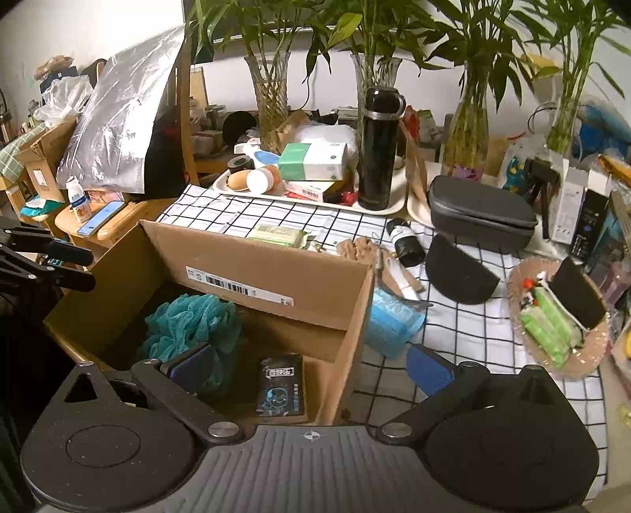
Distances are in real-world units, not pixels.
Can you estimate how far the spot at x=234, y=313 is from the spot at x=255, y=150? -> Approximately 547 mm
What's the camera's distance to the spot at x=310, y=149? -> Approximately 580 mm
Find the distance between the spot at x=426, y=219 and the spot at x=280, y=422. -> Approximately 442 mm
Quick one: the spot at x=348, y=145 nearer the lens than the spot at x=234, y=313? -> No
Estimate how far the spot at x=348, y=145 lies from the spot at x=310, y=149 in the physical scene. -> Approximately 88 mm
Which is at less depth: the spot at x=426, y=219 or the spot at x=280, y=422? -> The spot at x=280, y=422
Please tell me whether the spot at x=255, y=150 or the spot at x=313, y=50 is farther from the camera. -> The spot at x=255, y=150
